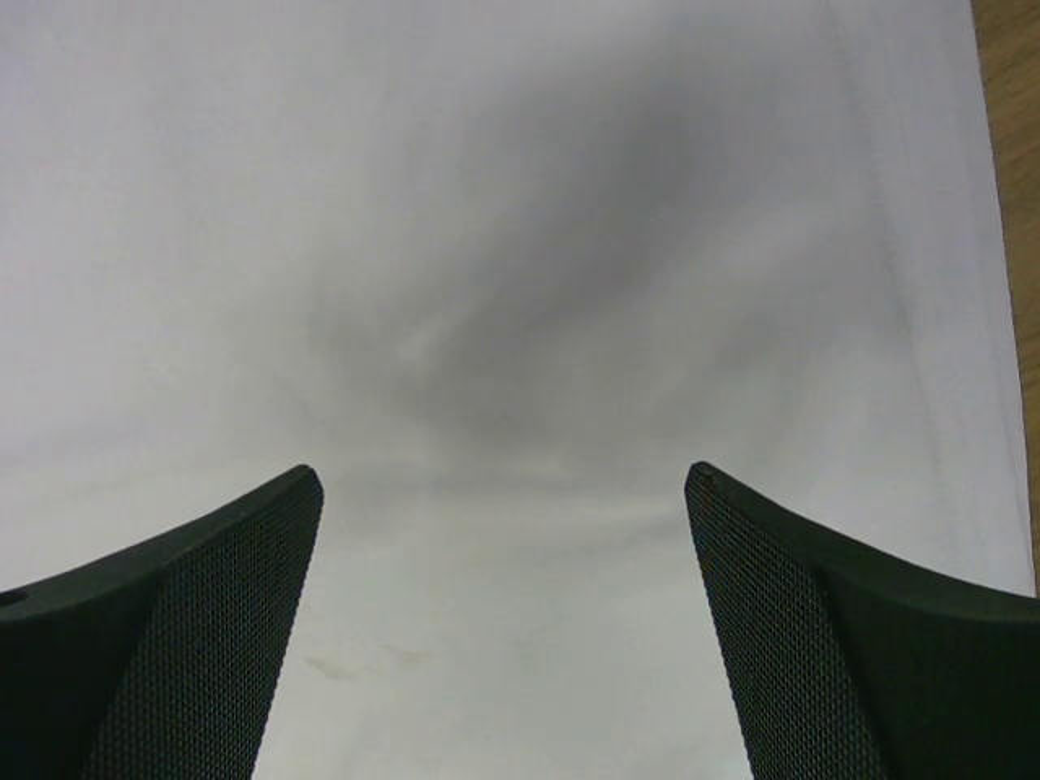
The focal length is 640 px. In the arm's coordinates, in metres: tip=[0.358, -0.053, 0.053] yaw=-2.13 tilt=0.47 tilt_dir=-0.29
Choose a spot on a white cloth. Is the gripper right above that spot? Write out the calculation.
White cloth: pixel (496, 260)
Going straight down, the gripper lands at: (521, 408)
Gap right in the picture: about -0.005 m
Gap up in the picture: about 0.043 m
Picture right, in the arm's axes = (cos(yaw), sin(yaw)) = (cos(-2.13), sin(-2.13)) = (-0.531, -0.848)
Picture up, in the arm's axes = (-sin(yaw), cos(yaw)) = (0.848, -0.531)
Move = gap right * picture right + gap up * picture up = -0.005 * (-0.531, -0.848) + 0.043 * (0.848, -0.531) = (0.039, -0.019) m
New position = tip + move = (0.358, -0.053) + (0.039, -0.019) = (0.397, -0.072) m
Length of the move = sqrt(0.039^2 + (-0.019)^2) = 0.043 m
Lined up (within 0.02 m)? 0.043 >= 0.02, so no
